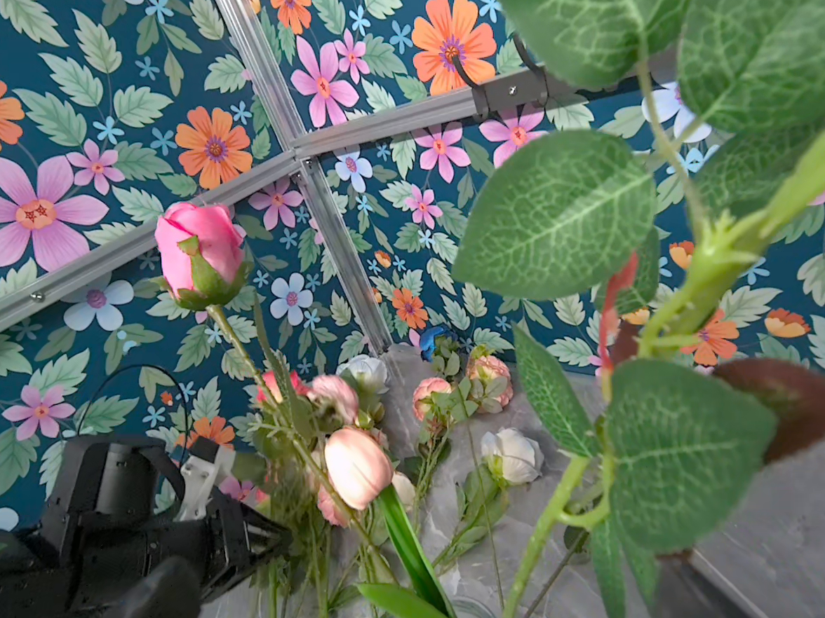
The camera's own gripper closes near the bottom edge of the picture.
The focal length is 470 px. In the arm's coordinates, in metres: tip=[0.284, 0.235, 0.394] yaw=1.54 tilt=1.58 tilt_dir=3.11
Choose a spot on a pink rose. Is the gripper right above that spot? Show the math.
Pink rose: pixel (200, 241)
Going straight down, the gripper lands: below the image
Gap right in the image ≈ -0.113 m
Gap up in the image ≈ 0.194 m
Image right, in the arm's axes = (cos(yaw), sin(yaw)) = (cos(1.54), sin(1.54)) = (0.031, 1.000)
Image up, in the arm's axes = (-sin(yaw), cos(yaw)) = (-1.000, 0.031)
Move = gap right × image right + gap up × image up = -0.113 × (0.031, 1.000) + 0.194 × (-1.000, 0.031) = (-0.198, -0.107) m
Target = tip + move = (0.284, 0.235) + (-0.198, -0.107) = (0.086, 0.128) m
Length of the move = √((-0.198)² + (-0.107)²) = 0.225 m
Lined up (within 0.02 m)? 0.225 ≥ 0.02, so no
